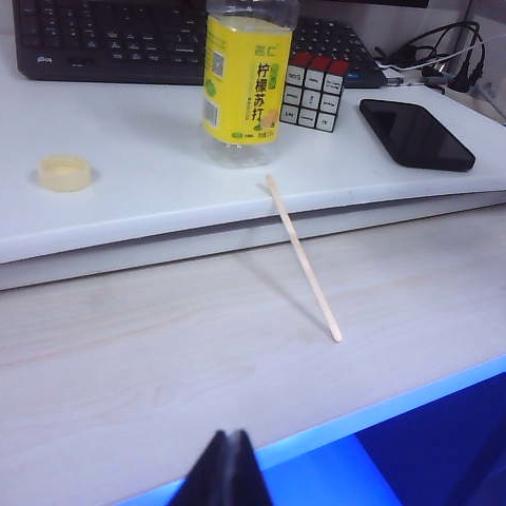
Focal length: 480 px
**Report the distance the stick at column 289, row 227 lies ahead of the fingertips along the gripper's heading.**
0.267 meters

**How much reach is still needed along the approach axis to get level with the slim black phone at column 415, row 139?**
0.408 meters

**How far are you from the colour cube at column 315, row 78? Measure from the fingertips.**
0.423 meters

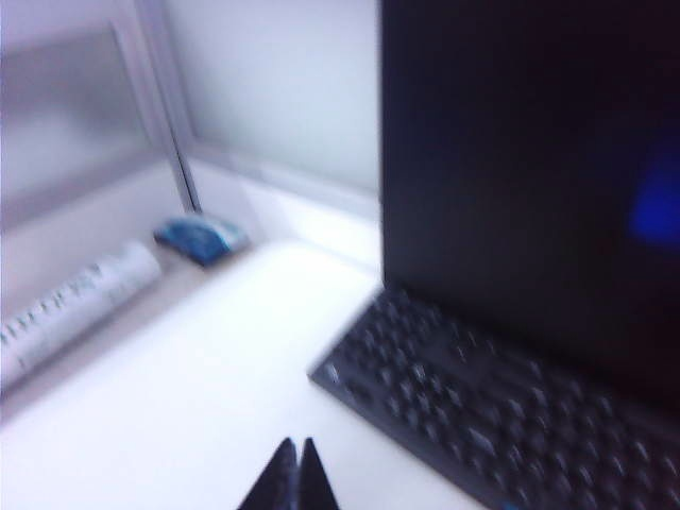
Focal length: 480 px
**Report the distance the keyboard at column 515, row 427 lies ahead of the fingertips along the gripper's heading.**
0.204 meters

